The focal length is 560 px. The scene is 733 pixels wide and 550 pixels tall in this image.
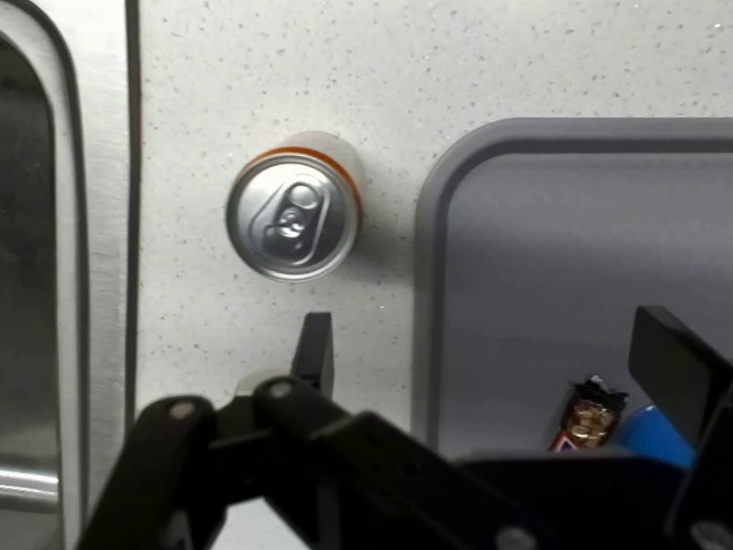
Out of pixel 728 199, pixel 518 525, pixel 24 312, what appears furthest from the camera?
pixel 24 312

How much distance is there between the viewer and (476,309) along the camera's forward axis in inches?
13.67

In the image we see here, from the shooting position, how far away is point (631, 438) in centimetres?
35.9

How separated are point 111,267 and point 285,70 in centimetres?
15.7

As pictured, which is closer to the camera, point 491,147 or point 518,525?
point 518,525

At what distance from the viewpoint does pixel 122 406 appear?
1.205ft

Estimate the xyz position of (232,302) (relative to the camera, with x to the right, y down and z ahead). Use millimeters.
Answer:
(-83, 17, 348)

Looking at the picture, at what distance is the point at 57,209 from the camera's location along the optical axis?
13.08 inches

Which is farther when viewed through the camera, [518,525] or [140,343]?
[140,343]

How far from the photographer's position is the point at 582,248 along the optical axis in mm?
334

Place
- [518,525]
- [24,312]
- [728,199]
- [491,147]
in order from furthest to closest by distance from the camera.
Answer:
[24,312] > [728,199] > [491,147] > [518,525]

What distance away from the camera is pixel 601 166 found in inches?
12.57

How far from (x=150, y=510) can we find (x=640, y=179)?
1.047 ft

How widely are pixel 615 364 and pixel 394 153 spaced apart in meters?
0.198

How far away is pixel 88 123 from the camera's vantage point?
312mm

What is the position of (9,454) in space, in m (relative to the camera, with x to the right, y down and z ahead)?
(-0.332, 0.167, 0.528)

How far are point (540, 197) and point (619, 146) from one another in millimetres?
50

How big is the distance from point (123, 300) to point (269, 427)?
0.883 feet

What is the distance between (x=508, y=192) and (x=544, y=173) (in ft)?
0.075

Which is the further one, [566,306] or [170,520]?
[566,306]

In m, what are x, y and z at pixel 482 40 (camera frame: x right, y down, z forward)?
(0.063, -0.127, 0.300)

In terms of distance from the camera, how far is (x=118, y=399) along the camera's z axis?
1.201 feet

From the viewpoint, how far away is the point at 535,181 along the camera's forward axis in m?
0.322
